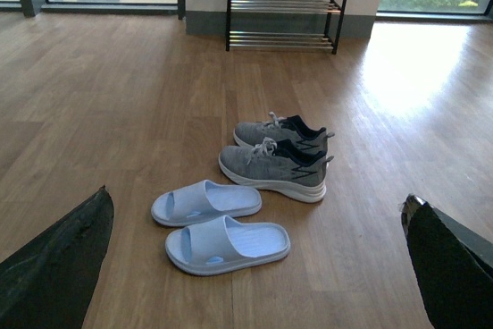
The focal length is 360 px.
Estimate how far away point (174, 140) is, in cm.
93.5
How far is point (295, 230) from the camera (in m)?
0.705
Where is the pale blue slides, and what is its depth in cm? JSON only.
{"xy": [205, 202], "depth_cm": 67.8}
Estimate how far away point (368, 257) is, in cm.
65.1
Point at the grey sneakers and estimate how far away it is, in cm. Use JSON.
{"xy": [274, 163], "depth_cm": 76.7}
